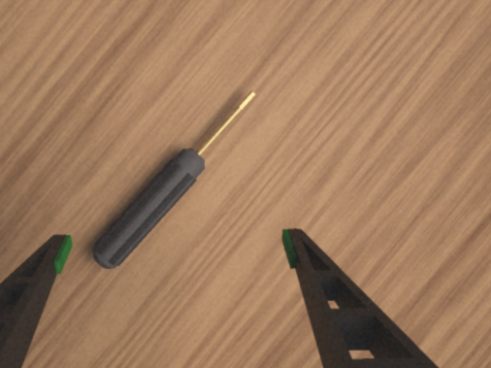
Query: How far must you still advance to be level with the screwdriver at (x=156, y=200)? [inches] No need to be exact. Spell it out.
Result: two inches
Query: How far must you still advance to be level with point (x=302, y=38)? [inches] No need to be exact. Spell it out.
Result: four inches
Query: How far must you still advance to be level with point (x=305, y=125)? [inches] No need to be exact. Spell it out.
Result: four inches
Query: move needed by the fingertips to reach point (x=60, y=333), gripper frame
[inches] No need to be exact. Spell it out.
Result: left two inches, down three inches and forward two inches
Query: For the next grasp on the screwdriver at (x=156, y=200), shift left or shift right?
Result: left
